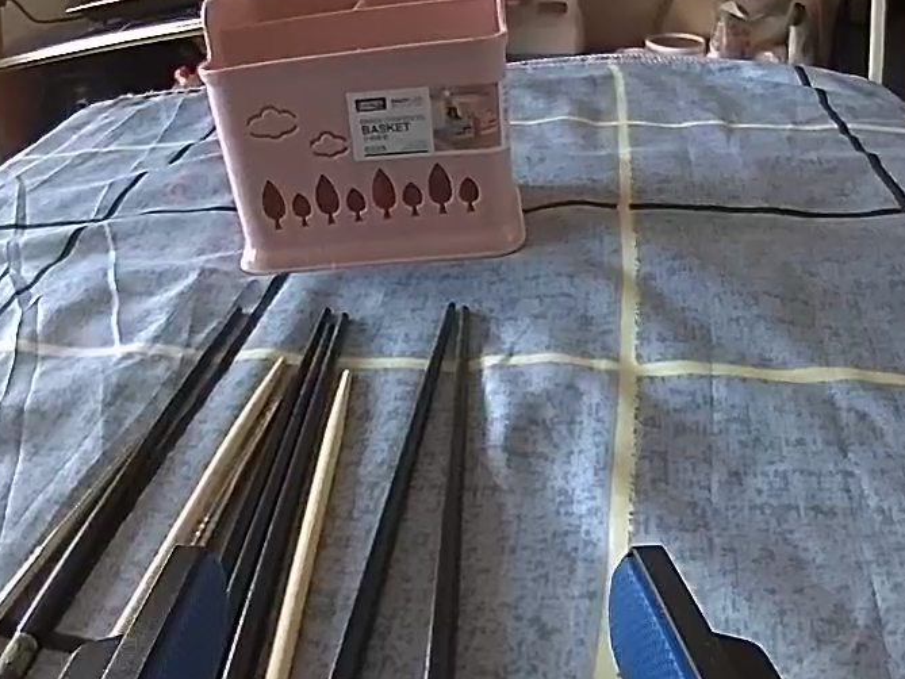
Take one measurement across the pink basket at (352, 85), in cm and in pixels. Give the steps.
Real span ~ 14.0 cm
Edges: (216, 128), (503, 101)
Span in the image = sqrt((503 - 216)**2 + (128 - 101)**2) = 288 px
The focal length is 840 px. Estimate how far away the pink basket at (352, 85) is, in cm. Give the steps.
Distance from the camera = focal length * real span / span in the image = 840 * 14.0 / 288 = 40.8 cm
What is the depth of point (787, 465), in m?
0.259
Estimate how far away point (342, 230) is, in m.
0.419
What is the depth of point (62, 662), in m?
0.227
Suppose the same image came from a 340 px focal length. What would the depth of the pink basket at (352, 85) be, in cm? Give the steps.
Distance from the camera = focal length * real span / span in the image = 340 * 14.0 / 288 = 16.5 cm
